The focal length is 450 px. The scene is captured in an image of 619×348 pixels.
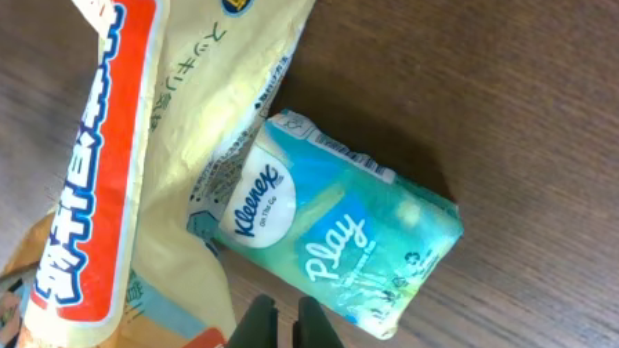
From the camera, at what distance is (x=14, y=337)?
13.9cm

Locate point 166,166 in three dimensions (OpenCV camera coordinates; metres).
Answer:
(-0.048, -0.003, 0.147)

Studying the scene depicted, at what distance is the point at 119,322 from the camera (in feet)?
0.398

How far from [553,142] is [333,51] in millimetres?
80

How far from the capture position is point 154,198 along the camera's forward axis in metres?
0.148

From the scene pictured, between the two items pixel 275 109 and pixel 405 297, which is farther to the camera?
pixel 275 109

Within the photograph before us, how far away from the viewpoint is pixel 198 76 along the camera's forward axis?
0.130 metres

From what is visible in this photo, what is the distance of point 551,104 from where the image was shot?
0.488ft

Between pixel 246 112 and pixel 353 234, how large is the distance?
58 mm

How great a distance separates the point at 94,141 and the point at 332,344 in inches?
2.96

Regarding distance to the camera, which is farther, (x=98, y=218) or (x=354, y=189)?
(x=354, y=189)

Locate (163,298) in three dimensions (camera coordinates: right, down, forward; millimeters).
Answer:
(-47, 40, 142)

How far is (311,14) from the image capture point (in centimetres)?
16.3

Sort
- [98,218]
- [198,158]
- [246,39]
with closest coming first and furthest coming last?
[98,218] → [246,39] → [198,158]

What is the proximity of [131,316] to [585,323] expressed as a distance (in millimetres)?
154

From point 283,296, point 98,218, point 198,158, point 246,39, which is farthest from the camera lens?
point 283,296

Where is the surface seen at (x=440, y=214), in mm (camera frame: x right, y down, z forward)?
(41, 13, 144)

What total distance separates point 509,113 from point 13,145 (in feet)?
0.771

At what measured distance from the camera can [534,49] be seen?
146mm

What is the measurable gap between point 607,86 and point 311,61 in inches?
3.79

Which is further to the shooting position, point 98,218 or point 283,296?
point 283,296

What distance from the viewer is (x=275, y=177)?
0.152 metres

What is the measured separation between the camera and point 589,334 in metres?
0.166
